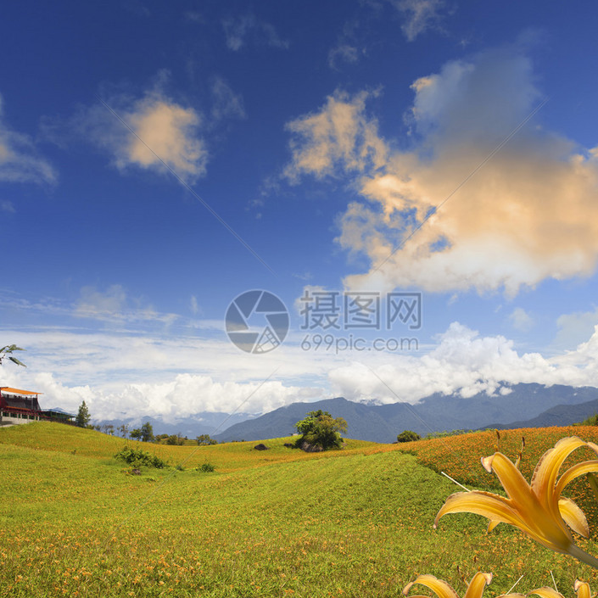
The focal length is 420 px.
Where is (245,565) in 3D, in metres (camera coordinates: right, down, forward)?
(-0.70, 3.54, 5.31)

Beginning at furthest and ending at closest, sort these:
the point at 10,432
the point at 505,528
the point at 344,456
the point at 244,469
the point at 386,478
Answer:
the point at 10,432, the point at 244,469, the point at 344,456, the point at 386,478, the point at 505,528

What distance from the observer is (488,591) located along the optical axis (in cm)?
468

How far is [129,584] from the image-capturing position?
451 cm

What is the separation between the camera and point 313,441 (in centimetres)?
3942

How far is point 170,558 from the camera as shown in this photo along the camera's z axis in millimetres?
5669

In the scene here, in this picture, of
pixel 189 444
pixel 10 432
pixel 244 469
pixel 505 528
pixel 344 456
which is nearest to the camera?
pixel 505 528

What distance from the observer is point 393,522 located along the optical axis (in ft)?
31.4

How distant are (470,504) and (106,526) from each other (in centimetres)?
1003

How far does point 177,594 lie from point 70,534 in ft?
13.7

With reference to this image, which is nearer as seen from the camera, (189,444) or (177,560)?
(177,560)

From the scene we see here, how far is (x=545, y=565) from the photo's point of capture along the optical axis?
17.8 feet

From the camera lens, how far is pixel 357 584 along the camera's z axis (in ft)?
15.5

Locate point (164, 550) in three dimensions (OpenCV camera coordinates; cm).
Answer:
(-201, 381, 614)

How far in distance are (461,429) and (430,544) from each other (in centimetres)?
2153

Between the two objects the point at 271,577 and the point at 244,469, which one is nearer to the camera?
the point at 271,577

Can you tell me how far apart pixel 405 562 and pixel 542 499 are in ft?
20.7

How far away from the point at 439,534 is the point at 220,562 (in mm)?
5206

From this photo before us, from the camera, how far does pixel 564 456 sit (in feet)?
1.75

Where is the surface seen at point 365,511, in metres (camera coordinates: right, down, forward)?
(1.77, 5.69, 10.58)

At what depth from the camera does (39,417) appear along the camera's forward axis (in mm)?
43801

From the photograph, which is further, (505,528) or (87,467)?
(87,467)

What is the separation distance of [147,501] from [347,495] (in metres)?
6.56
